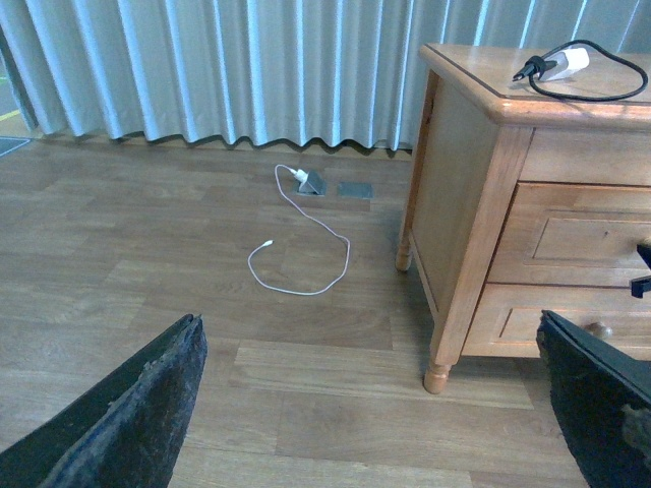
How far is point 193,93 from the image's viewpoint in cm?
161.9

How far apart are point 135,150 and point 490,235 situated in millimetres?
1609

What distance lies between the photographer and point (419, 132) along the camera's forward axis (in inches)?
31.55

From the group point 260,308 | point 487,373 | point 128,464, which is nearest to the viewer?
point 128,464

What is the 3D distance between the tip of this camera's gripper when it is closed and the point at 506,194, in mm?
434

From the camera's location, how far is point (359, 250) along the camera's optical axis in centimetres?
111.3

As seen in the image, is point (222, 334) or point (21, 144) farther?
point (21, 144)

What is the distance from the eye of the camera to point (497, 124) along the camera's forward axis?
42.4 centimetres

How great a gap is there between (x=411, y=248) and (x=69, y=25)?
152.8 cm

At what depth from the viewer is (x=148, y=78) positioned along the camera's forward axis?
1.588 metres

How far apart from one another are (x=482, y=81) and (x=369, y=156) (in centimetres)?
127.9

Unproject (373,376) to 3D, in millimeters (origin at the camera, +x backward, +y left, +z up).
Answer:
(-755, -91, -237)

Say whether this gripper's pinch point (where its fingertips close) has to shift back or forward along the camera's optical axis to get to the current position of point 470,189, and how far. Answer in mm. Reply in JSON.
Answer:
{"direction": "forward", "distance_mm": 411}

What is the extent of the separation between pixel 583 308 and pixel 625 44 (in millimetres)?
1315

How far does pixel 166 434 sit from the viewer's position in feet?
0.279

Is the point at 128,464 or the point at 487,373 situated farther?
the point at 487,373

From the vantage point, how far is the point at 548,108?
1.342ft

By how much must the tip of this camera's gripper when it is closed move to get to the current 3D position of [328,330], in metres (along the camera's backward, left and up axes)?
(-0.752, 0.003, -0.149)

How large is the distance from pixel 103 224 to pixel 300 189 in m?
0.629

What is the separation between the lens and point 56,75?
61.86 inches

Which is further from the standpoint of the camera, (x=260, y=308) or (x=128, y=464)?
(x=260, y=308)

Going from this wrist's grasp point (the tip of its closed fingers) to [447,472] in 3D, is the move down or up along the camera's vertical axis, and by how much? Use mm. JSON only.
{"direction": "down", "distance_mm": 315}

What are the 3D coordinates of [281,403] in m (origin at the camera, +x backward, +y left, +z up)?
(-0.704, 0.076, -0.267)

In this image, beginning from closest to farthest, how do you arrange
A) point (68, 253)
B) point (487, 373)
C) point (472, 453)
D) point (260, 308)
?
point (472, 453) < point (487, 373) < point (260, 308) < point (68, 253)

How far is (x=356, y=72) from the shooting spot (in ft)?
5.202

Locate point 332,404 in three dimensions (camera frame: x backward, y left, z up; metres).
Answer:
(-0.703, -0.012, -0.268)

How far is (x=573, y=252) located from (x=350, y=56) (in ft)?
4.228
